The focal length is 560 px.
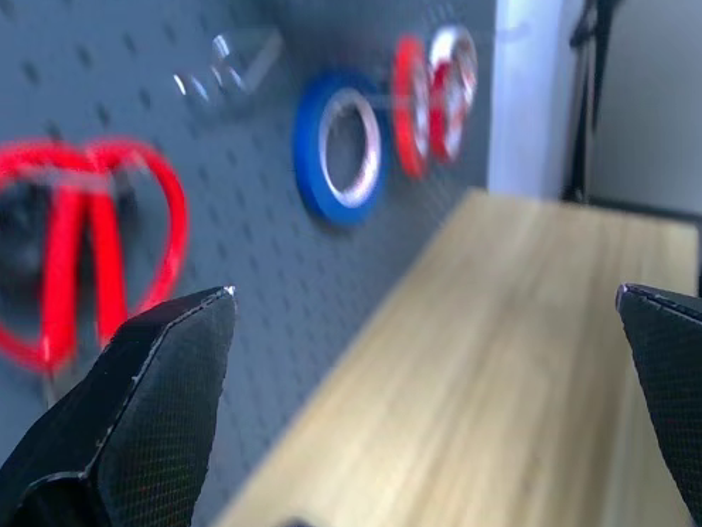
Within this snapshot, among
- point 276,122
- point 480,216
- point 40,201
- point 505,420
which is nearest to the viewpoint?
point 40,201

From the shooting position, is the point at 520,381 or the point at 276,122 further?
the point at 520,381

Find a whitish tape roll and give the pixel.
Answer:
(459, 80)

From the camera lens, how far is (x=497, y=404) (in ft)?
1.42

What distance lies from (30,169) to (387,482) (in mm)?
301

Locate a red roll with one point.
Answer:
(408,104)

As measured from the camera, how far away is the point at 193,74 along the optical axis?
27.6cm

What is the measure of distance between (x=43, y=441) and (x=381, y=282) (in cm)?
51.2

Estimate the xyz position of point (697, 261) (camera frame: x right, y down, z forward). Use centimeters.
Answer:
(37.2, -0.2, 57.7)

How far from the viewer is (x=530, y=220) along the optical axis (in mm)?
674

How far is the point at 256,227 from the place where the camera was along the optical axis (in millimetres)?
354

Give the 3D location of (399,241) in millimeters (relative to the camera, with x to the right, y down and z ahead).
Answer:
(53, -24, 603)

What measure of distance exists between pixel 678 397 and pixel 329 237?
0.37m

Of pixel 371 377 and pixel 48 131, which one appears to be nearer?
pixel 48 131

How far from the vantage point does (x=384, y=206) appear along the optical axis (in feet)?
1.77

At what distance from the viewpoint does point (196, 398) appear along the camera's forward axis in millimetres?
85

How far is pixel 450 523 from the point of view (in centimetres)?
35.5

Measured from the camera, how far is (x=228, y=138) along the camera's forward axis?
1.017ft

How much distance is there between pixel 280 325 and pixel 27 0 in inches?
10.35
